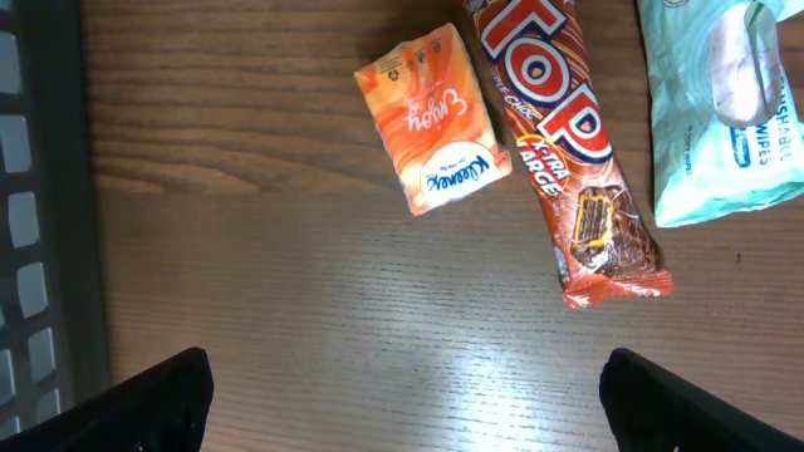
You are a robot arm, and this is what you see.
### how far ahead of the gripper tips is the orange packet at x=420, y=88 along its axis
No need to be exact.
5 inches.

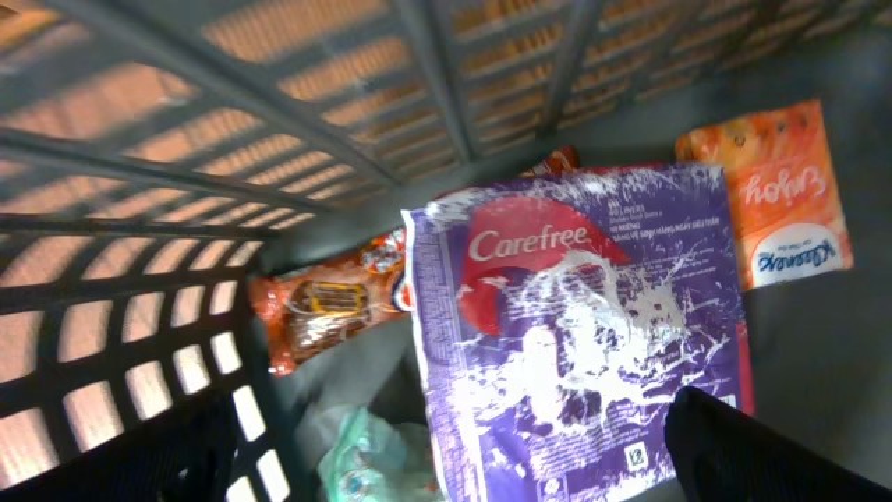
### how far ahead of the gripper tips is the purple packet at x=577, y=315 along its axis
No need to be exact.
2 inches.

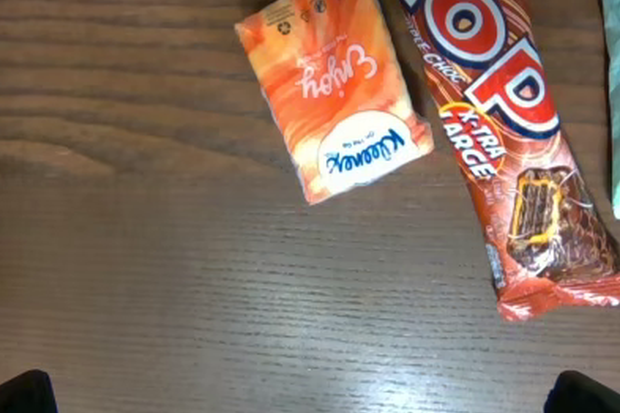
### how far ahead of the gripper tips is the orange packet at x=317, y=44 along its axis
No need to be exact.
5 inches.

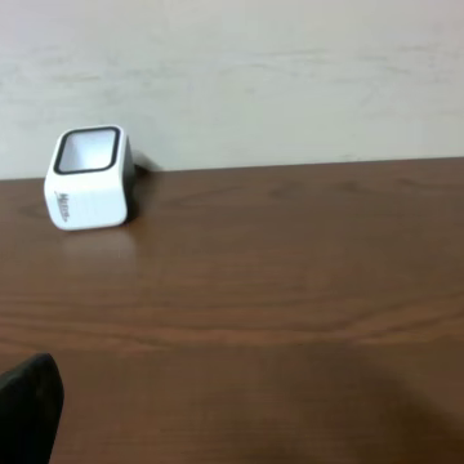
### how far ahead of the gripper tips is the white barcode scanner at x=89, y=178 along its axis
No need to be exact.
15 inches.

